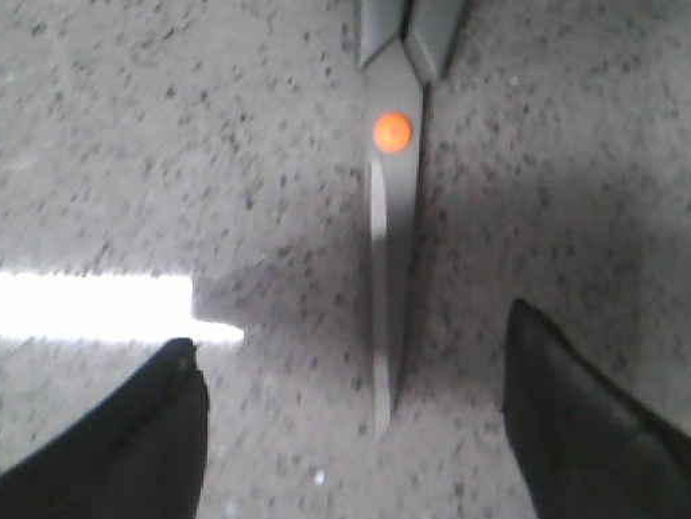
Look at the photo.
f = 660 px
Query: What about the scissors at pixel (395, 162), within 100 mm of the jaw tips? Yes or no?
Result: Yes.
